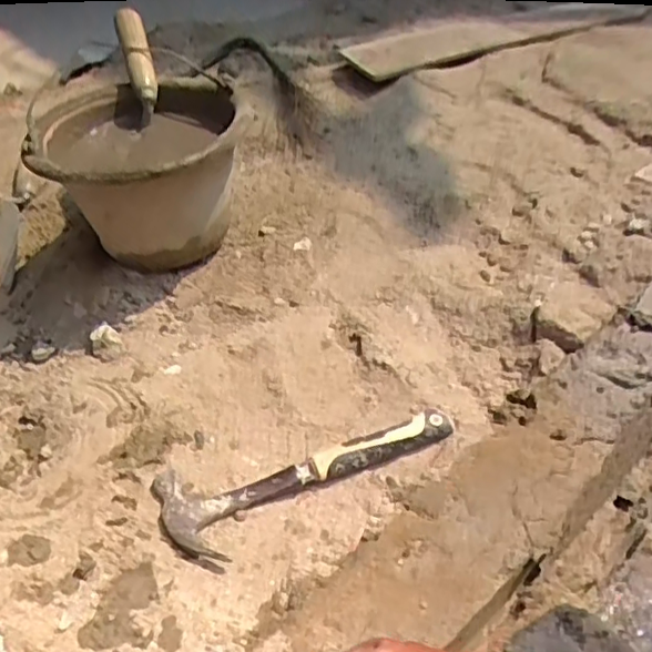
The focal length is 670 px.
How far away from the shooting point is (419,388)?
2.386 feet

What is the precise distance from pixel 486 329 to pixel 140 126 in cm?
53.7

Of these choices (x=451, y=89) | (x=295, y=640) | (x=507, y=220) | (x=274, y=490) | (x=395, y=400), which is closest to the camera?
(x=295, y=640)

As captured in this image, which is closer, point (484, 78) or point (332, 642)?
point (332, 642)

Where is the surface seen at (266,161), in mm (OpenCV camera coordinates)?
(-94, -262, 1073)

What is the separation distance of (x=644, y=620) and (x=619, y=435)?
69.7cm

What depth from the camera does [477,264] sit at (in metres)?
0.897

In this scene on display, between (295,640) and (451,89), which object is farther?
(451,89)

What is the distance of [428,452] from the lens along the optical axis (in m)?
0.678

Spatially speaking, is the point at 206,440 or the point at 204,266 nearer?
the point at 206,440

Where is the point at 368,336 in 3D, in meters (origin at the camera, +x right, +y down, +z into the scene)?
(0.049, 0.012, 0.770)

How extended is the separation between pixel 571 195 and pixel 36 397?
2.509ft

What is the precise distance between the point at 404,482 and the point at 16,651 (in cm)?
36.1

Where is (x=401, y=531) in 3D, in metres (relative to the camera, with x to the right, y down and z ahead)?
(0.069, 0.188, 0.617)

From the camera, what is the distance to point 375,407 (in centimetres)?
71.6

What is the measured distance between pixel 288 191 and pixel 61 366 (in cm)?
41.3

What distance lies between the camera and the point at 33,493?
2.179 feet

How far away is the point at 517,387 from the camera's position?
2.534 feet

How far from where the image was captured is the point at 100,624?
22.42 inches

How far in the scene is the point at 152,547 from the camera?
24.27 inches

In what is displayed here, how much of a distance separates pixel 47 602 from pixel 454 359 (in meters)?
0.486

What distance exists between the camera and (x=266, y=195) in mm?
994

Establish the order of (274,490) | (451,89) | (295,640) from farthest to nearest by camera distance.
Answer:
(451,89) > (274,490) > (295,640)
